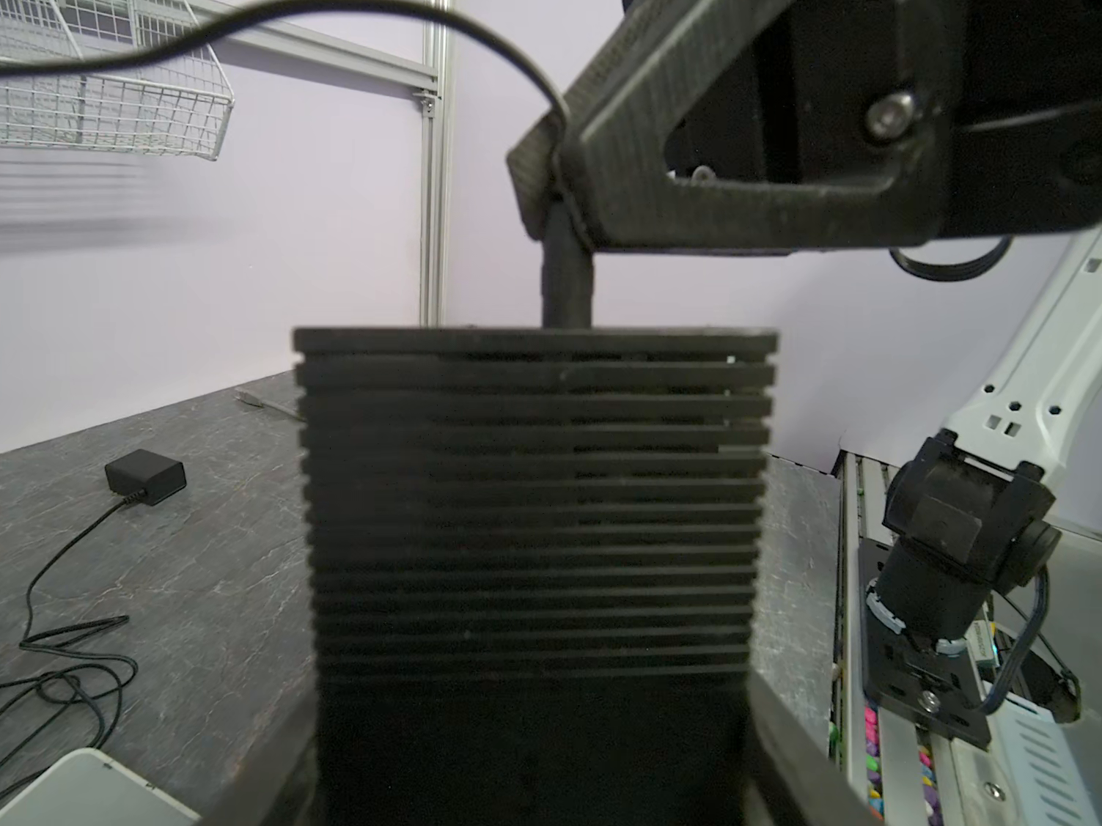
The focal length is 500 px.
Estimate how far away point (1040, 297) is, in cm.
33.7
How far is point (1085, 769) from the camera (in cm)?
31.4
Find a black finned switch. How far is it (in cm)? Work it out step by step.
Location: (536, 509)
Edges: (311, 591), (755, 591)
Apparent size = 755 - 311 = 444 px
Actual size ≈ 6.3 cm
Depth = focal length * actual size / apparent size = 500 * 6.3 / 444 = 7.1 cm
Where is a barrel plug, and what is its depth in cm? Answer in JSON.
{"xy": [565, 280], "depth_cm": 7.5}
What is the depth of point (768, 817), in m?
0.070
